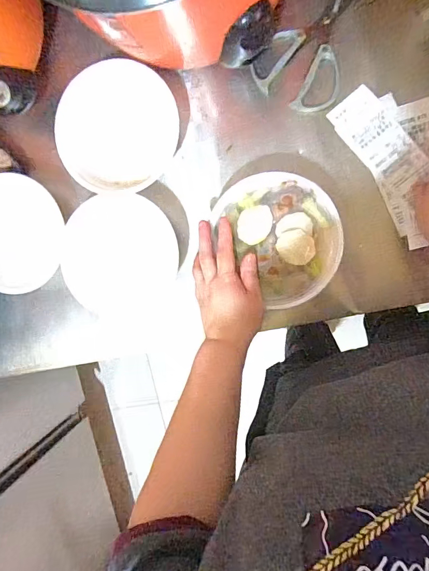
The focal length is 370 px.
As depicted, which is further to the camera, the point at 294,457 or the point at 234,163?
the point at 234,163

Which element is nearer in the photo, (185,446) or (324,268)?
(185,446)

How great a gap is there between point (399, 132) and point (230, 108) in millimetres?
211

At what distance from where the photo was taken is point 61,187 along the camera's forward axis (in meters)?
0.55

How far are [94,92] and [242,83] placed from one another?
0.19 meters

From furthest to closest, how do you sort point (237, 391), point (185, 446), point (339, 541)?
point (237, 391)
point (185, 446)
point (339, 541)

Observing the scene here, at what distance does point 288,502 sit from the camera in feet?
0.75

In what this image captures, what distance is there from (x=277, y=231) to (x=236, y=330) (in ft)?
0.42

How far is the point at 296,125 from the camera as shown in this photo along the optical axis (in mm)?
475

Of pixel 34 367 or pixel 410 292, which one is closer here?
pixel 410 292

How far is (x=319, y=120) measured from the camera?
469 mm

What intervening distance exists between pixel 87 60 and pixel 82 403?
3.384ft

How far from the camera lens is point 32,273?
0.51m

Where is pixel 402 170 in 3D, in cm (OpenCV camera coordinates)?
(22.9, -14.0, 45.2)

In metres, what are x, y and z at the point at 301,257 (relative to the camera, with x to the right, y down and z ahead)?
(0.103, -0.033, 0.440)

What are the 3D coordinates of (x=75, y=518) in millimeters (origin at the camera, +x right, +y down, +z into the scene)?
(-395, 663, 1056)

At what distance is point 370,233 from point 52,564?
108.5 cm

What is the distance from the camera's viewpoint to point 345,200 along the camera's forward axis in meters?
0.47

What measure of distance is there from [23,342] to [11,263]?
144mm

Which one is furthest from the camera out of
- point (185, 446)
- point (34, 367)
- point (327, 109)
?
point (34, 367)

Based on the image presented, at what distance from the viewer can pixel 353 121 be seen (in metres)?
0.46

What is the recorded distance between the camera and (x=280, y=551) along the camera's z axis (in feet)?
0.67

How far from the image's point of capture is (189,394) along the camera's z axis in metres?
0.40
